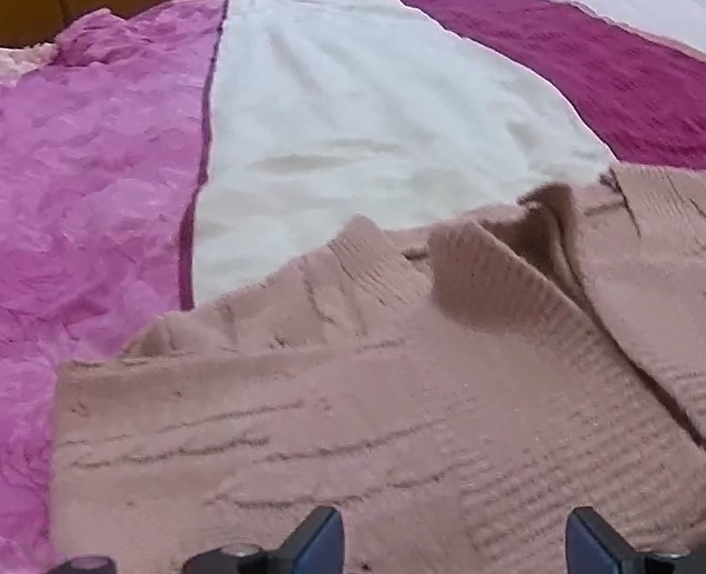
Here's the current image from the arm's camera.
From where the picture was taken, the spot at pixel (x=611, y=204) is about 37.9 centimeters away.
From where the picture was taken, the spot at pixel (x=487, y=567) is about 18.3 centimeters away.
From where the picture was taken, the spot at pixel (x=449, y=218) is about 39.6 centimeters away.
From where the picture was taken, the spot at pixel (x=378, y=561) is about 19.1 centimeters away.
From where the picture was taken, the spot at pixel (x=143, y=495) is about 23.1 centimeters away.
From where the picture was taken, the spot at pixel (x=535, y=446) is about 20.6 centimeters away.
